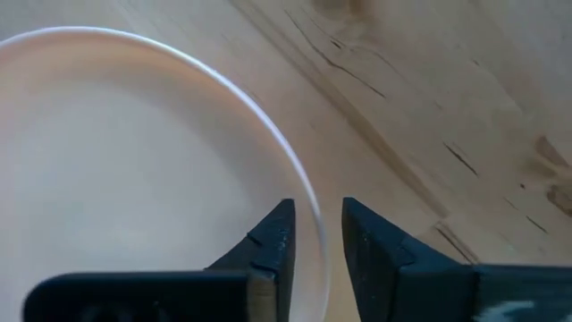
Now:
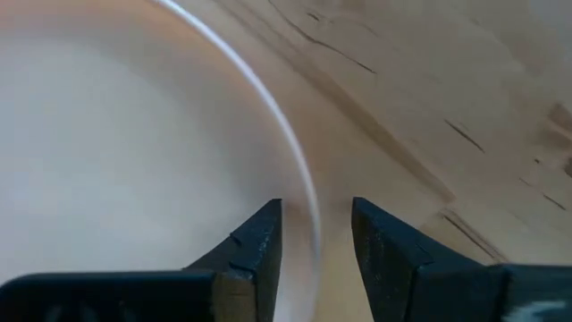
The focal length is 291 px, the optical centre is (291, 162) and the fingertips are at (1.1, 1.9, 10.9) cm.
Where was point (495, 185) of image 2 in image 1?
[485, 205]
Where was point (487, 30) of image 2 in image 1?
[488, 71]
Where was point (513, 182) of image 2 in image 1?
[501, 203]
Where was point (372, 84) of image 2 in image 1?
[382, 107]
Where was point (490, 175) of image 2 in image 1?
[481, 196]
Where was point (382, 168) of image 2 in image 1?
[385, 181]
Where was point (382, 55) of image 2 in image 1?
[393, 82]
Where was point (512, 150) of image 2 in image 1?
[501, 175]
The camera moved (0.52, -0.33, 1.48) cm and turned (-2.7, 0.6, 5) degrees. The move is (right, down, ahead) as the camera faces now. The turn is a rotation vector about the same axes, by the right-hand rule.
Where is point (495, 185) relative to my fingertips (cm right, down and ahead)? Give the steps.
Match in image 1: (485, 205)
Lens distortion: small
Without the rotation = (485, 205) rotated by (2.7, -0.6, -5) degrees = (482, 174)
Shift in x = 482 - 495 = -13 px
Pixels from centre = 482 - 291 = 191 px
Depth = (focal length × move right - pixels from centre × move ahead) / shift = (291 × 0.52 - 191 × 1.48) / (-13) = (151.32 - 282.68) / (-13) = -131.36 / (-13) = 10.1 cm
Right of the camera = (x - centre x) × depth / focal length = (495 - 291) × 10.1 / 291 = 7.1 cm
Down from the camera = (y - centre y) × depth / focal length = (185 - 162) × 10.1 / 291 = 0.8 cm
Offset = (right, down, depth) - fingertips = (7.1, 0.8, 10.1) - (1.1, 1.9, 10.9) = (6.0, -1.1, -0.8) cm
Would closing now pinch that exact spot? no
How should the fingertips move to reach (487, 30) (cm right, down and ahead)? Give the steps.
Match in image 1: (488, 71)
Lens distortion: small
Without the rotation = (488, 71) rotated by (2.7, -0.6, -5) degrees = (478, 39)
Shift in x = 478 - 487 = -9 px, too small to triangulate
Depth by eye ≈ 9.4 cm
Right of the camera = (x - centre x) × depth / focal length = (487 - 291) × 9.4 / 291 = 6.3 cm
Down from the camera = (y - centre y) × depth / focal length = (30 - 162) × 9.4 / 291 = -4.3 cm
Offset = (right, down, depth) - fingertips = (6.3, -4.3, 9.4) - (1.1, 1.9, 10.9) = (5.2, -6.2, -1.5) cm
Would closing now pinch that exact spot? no
